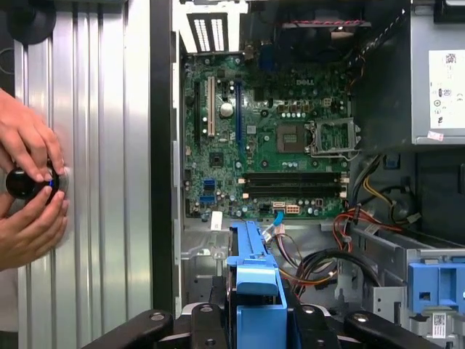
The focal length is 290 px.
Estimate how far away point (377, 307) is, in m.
0.282
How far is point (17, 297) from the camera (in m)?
0.460
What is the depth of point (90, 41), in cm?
44.5
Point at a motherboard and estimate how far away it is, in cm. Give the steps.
Location: (270, 136)
Edges: (269, 71), (269, 217)
Apparent size = 217 − 71 = 146 px
Real size ≈ 21.7 cm
Depth = focal length × real size / apparent size = 290 × 21.7 / 146 = 43.1 cm
